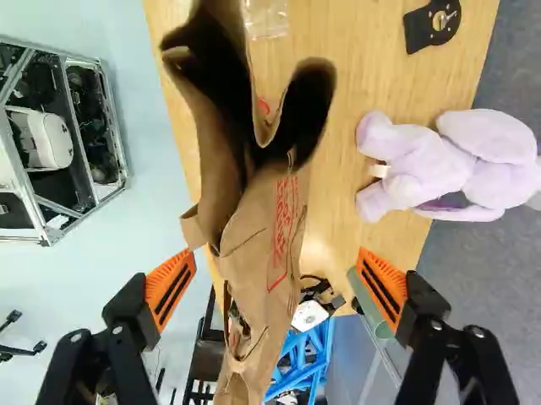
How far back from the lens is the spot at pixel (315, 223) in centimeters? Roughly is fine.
The camera is separated from the spot at pixel (315, 223) by 49cm.
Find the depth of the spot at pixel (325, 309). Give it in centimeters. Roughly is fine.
The distance from the camera to the spot at pixel (325, 309) comes out to 58cm.
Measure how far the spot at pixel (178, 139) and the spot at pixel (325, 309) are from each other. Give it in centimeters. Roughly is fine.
Straight-line distance, the spot at pixel (178, 139) to the spot at pixel (325, 309): 56cm.
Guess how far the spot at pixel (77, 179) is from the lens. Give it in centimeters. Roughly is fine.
From the lens, the spot at pixel (77, 179) is about 72cm away.
